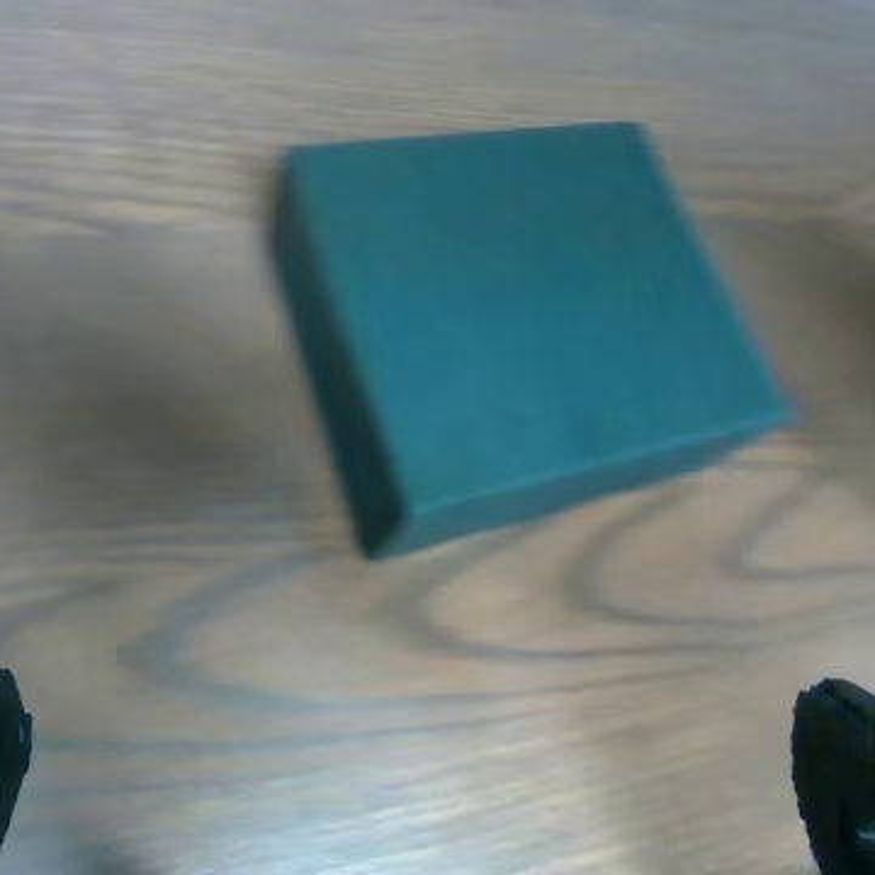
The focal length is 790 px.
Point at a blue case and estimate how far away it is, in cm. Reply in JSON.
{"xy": [535, 365], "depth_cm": 34.5}
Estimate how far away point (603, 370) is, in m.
0.35
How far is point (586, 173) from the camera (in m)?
0.40
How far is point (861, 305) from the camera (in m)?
0.55
